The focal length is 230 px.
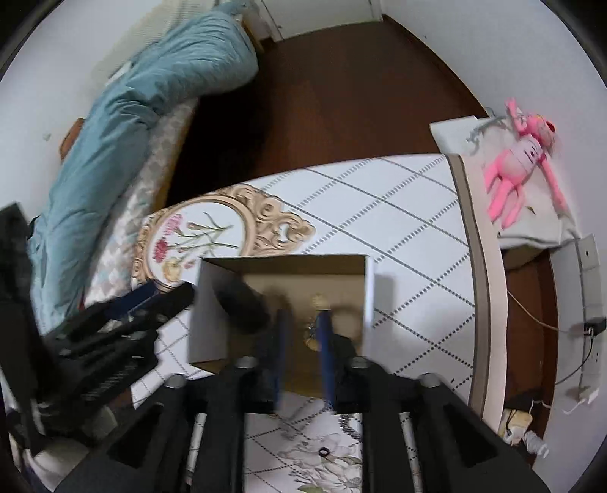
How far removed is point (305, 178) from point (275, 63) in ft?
4.95

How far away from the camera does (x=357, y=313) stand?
0.24 meters

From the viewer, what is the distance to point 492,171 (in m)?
0.43

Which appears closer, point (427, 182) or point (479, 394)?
point (479, 394)

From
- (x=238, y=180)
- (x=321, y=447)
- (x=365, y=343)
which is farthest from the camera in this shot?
(x=238, y=180)

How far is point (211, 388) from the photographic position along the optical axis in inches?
2.54

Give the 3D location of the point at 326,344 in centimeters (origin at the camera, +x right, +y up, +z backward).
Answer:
(1.1, -3.7, -9.5)

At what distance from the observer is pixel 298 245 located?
28.1cm

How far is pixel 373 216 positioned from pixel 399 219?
0.03m

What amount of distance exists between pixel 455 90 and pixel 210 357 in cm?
133.5

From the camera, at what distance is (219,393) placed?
2.42 inches

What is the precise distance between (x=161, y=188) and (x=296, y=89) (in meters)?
0.93

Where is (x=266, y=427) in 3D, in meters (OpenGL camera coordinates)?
(-0.044, -0.210, -0.233)

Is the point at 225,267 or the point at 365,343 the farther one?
the point at 225,267

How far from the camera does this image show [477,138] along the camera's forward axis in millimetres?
441

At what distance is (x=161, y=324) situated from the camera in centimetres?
11.6

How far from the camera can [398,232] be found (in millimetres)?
246
